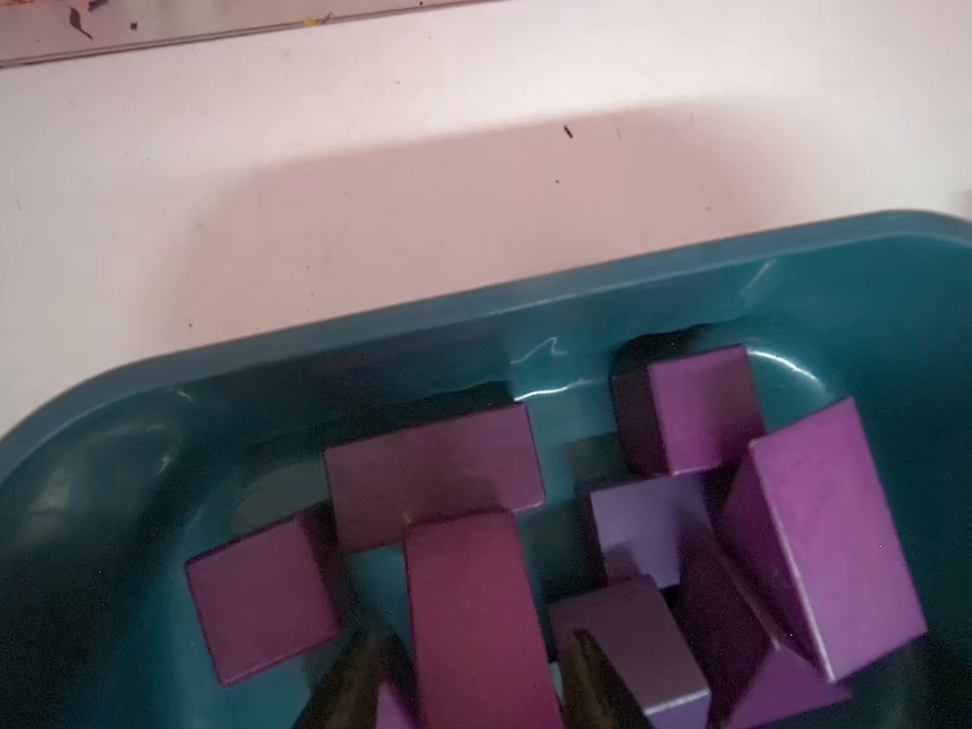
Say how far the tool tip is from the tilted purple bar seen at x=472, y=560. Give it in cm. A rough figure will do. 3 cm.
